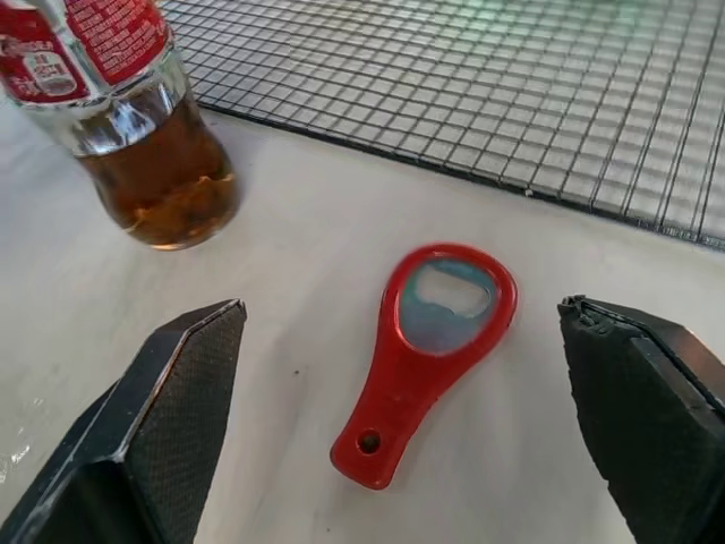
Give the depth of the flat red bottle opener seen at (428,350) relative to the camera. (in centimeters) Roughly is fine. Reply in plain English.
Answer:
The range from the camera to the flat red bottle opener seen at (428,350) is 14 cm.
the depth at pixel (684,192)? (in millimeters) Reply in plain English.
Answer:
The camera is separated from pixel (684,192) by 173 mm.
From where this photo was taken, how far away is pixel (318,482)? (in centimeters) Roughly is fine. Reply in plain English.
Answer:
In this image, the depth of pixel (318,482) is roughly 13 cm.
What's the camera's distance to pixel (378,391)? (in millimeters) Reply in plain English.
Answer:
The range from the camera to pixel (378,391) is 136 mm.
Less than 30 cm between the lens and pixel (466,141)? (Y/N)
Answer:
Y
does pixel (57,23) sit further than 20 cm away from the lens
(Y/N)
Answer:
N
